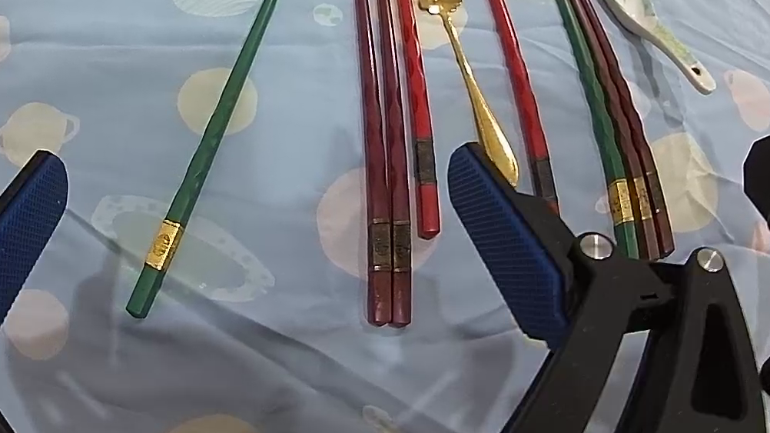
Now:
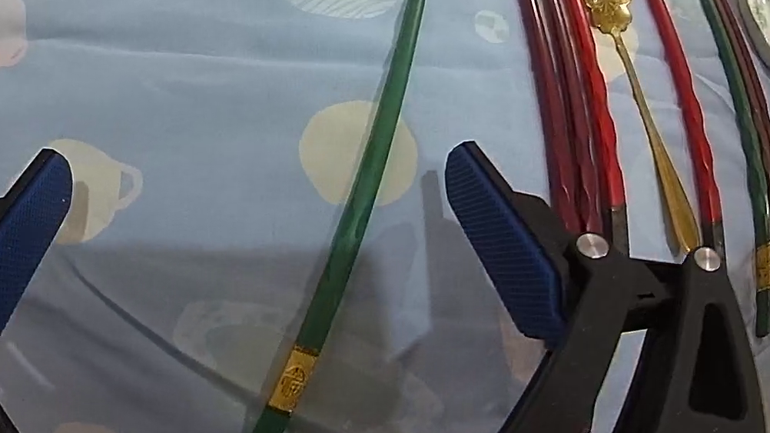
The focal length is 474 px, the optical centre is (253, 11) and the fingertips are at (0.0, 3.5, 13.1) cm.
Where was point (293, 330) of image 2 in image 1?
[165, 213]
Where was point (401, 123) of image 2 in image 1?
[248, 81]
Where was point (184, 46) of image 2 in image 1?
[110, 41]
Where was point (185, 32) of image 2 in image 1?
[110, 32]
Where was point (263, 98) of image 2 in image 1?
[156, 69]
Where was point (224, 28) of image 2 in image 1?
[134, 29]
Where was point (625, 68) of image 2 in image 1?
[450, 38]
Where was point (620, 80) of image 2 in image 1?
[443, 48]
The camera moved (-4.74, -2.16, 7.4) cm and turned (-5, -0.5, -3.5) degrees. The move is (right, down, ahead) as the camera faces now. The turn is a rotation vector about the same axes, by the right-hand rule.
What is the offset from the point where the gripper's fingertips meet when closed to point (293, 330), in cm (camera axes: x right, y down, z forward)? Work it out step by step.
In image 1: (165, 213)
Lens distortion: too large to triangulate
Estimated depth ≈ 10.4 cm
Right of the camera ≈ 1.0 cm
Down from the camera ≈ 8.4 cm
Offset = (right, down, depth) - fingertips = (1.0, 8.4, 10.4) - (0.0, 3.5, 13.1) = (1.0, 4.9, -2.7) cm
Would the fingertips close on that exact spot? no
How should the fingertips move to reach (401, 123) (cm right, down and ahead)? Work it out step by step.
In image 1: (248, 81)
Lens distortion: small
With the camera's turn undone = (248, 81) rotated by (5, 0.5, 3.5) degrees = (249, 39)
Shift in x = 249 - 401 = -152 px
Pixels from centre = 249 - 253 = -4 px
Depth = (focal length * move right - pixels from centre * move ahead) / shift = (474 * (-4.74) - (-4) * 7.4) / (-152) = (-2246.76 - (-29.6)) / (-152) = -2217.16 / (-152) = 14.6 cm
Right of the camera ≈ 4.8 cm
Down from the camera ≈ 3.6 cm
Offset = (right, down, depth) - fingertips = (4.8, 3.6, 14.6) - (0.0, 3.5, 13.1) = (4.8, 0.1, 1.5) cm
Would the fingertips close on that exact spot? maybe
